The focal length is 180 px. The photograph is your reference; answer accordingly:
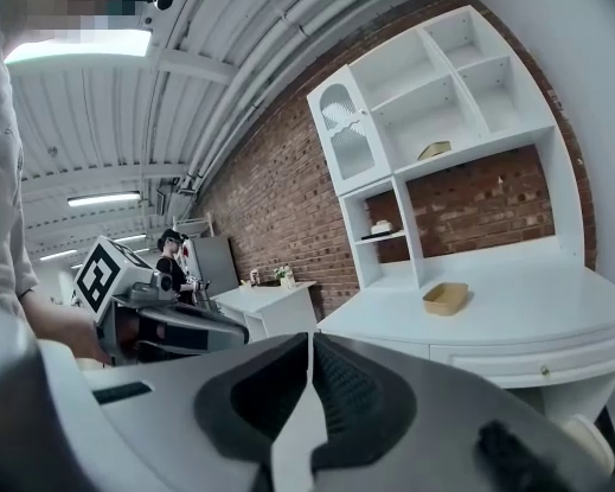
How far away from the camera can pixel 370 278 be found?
964mm

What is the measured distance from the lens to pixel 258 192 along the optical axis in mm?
1950

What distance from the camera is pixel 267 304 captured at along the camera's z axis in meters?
1.273

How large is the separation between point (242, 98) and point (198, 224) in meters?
2.412

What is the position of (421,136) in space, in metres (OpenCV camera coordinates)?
(0.611, -0.584, 0.777)

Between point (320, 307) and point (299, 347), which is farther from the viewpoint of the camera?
point (320, 307)

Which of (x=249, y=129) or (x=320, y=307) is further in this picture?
(x=249, y=129)

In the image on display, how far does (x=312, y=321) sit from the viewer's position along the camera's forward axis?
4.910ft

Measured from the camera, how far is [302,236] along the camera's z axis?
1613mm

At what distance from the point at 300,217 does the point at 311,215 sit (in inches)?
5.04

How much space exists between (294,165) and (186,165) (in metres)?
2.514

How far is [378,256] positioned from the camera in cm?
114.8

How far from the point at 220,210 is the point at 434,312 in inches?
117.91

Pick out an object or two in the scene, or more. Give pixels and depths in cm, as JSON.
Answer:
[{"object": "container", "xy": [446, 298], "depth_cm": 54.5}]

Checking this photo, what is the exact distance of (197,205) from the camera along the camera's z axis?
3.586 meters

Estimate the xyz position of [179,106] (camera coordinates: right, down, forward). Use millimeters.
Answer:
(-1520, -1654, 1519)

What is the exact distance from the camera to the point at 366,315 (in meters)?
0.640

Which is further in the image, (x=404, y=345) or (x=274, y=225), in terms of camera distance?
(x=274, y=225)
